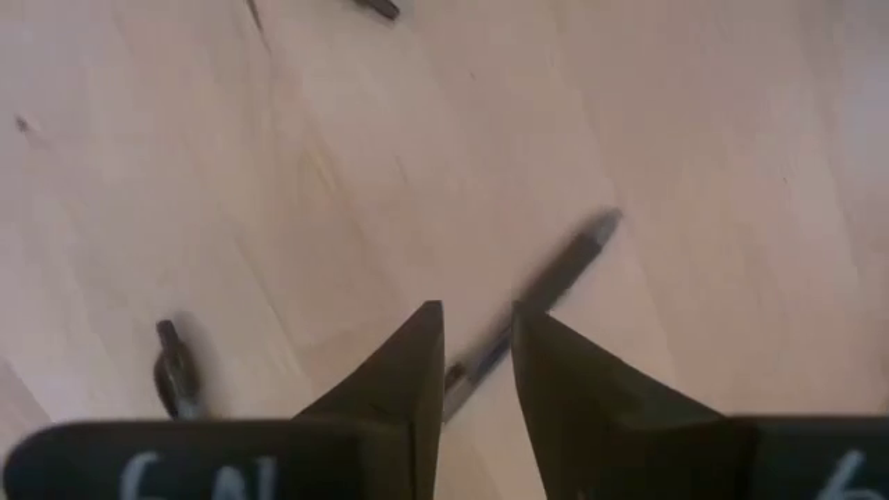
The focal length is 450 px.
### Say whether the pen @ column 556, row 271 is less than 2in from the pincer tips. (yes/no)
no

